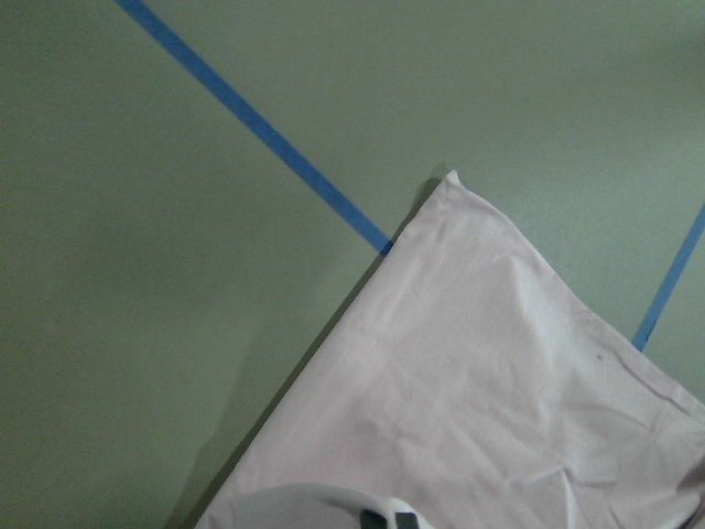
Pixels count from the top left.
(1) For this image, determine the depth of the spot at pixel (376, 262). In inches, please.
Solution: Around 10.8 in.
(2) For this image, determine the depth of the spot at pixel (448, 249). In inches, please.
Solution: Around 11.3 in.
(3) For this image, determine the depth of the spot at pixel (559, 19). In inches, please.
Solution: Around 13.6 in.
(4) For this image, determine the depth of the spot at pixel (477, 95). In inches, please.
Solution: Around 12.4 in.
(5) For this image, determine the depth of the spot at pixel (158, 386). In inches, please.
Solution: Around 9.2 in.
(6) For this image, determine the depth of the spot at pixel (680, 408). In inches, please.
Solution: Around 12.9 in.
